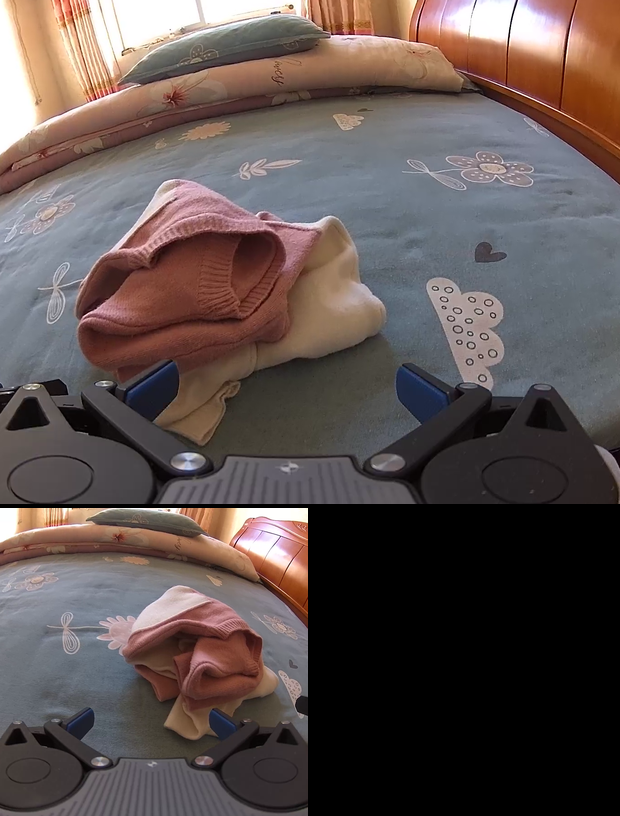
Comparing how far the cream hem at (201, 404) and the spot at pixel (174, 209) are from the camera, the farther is the spot at pixel (174, 209).
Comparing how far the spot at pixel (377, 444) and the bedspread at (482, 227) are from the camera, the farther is the bedspread at (482, 227).
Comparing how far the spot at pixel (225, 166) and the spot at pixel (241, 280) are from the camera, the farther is the spot at pixel (225, 166).
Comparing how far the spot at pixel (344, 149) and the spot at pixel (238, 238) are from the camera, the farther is the spot at pixel (344, 149).
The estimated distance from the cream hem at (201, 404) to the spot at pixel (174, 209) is 0.169m.
